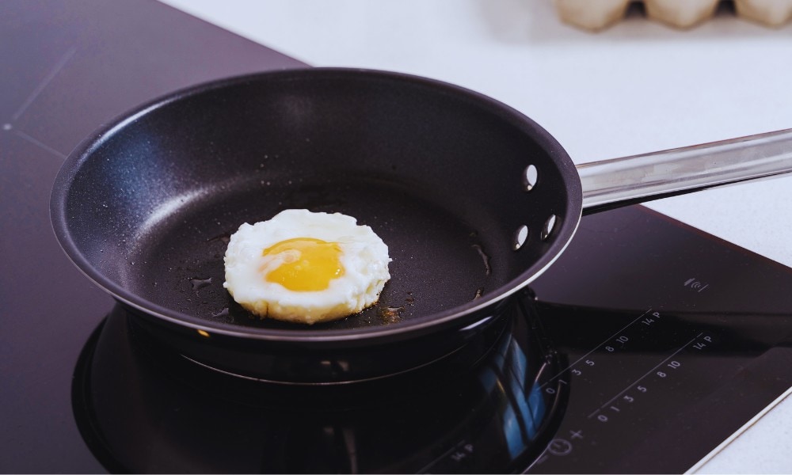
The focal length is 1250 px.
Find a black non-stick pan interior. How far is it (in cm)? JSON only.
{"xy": [317, 164], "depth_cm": 69.6}
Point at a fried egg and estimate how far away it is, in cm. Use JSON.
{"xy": [306, 267], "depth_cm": 58.4}
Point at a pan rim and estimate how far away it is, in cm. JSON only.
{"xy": [307, 332], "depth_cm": 47.8}
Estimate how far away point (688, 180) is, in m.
0.582
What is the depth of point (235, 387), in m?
0.529
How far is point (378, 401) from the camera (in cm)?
52.4
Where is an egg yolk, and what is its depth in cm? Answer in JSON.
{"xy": [306, 264], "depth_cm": 58.5}
